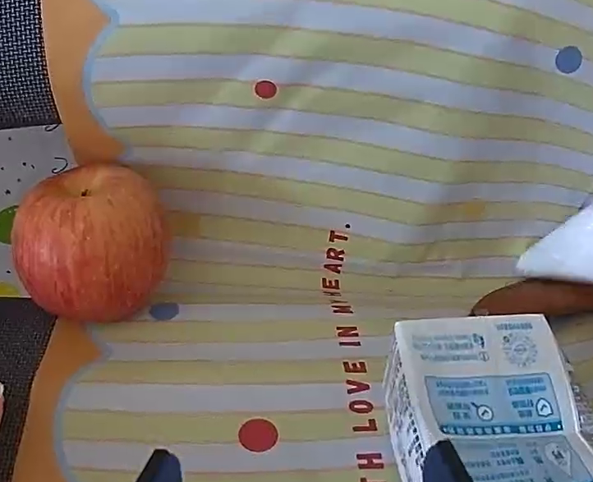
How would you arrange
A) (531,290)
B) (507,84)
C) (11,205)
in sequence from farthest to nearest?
(11,205)
(531,290)
(507,84)

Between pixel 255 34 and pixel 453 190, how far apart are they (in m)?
0.12

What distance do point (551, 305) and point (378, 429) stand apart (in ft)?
0.45

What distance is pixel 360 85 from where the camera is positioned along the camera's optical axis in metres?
0.21

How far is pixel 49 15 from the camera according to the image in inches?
7.20

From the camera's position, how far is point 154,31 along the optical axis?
7.66 inches

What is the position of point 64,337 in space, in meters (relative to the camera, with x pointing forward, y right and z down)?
(0.216, -0.109, 0.041)

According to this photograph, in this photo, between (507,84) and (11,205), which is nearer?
(507,84)

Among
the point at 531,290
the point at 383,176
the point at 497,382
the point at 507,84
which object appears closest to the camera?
the point at 497,382

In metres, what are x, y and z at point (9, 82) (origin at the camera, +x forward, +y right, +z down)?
(0.198, -0.129, -0.078)

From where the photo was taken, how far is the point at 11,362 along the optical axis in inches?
7.87

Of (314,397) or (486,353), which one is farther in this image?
(314,397)

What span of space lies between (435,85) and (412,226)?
0.259 ft

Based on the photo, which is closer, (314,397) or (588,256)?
(314,397)

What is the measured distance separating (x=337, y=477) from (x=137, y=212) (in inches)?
5.43

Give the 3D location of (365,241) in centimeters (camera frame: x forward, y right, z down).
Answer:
(26.8, 3.6, 0.0)

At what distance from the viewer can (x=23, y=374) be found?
196 millimetres

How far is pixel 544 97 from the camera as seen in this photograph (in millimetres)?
219

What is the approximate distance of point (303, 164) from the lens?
0.24 m

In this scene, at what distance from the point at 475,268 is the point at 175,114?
0.612ft

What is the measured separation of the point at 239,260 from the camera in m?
0.27

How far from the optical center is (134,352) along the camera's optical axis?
0.696 ft

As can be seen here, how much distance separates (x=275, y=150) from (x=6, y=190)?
27.6 centimetres
